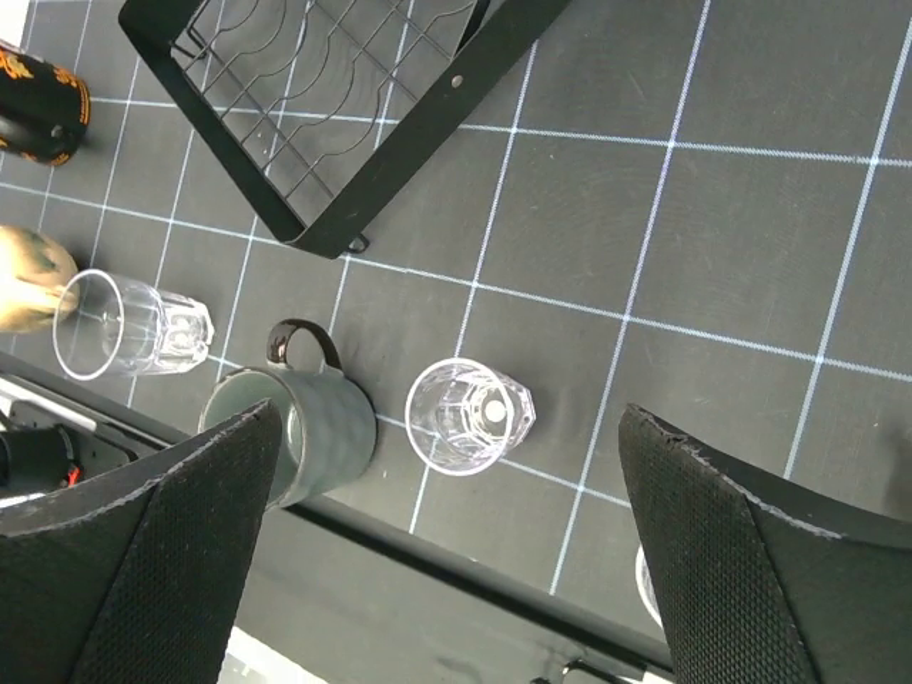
Measured sideways from the fingers, the position of the dish rack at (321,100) is 11 centimeters to the left.
Depth-wise, along the approach, the grey handled mug lies in front of the fingers by 11 centimeters.
To grasp the grey handled mug, the jaws have to slide left.
The dish rack lies at roughly 45 centimeters from the camera.
